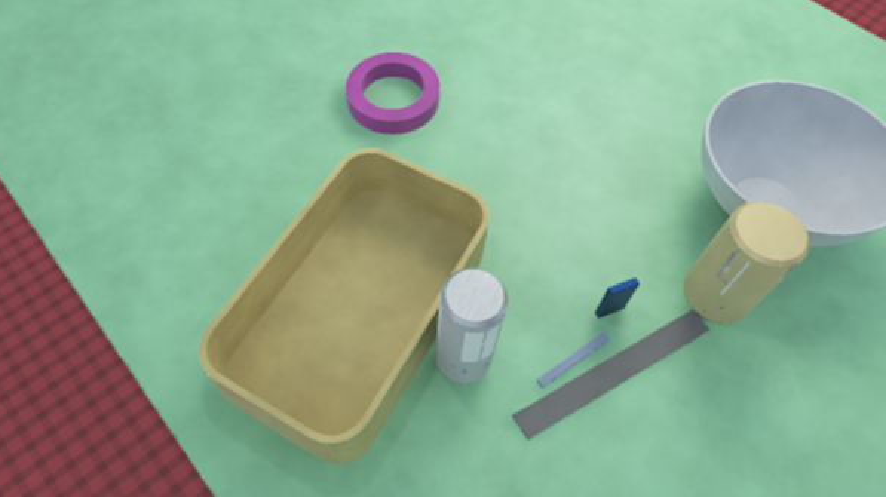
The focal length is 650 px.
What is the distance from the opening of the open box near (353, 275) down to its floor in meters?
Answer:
0.06
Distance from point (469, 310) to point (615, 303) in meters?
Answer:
0.19
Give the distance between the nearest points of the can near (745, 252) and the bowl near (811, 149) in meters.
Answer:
0.01
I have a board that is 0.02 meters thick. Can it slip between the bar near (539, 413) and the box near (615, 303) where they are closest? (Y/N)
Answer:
Y
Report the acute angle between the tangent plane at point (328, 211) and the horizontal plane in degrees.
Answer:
90
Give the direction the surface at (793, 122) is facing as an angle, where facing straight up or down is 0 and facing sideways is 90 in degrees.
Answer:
58
